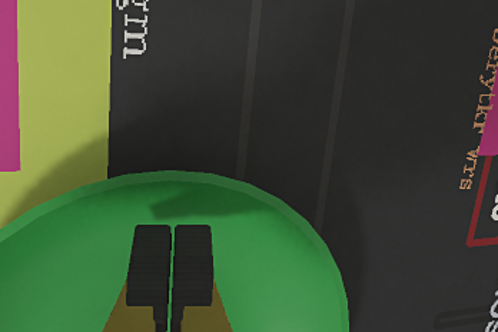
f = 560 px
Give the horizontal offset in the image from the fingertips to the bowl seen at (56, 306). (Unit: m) Close to 0.04 m to the left.
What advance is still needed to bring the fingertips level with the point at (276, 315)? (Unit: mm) I'd say 20 mm.
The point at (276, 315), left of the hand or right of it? Going by the photo, right.
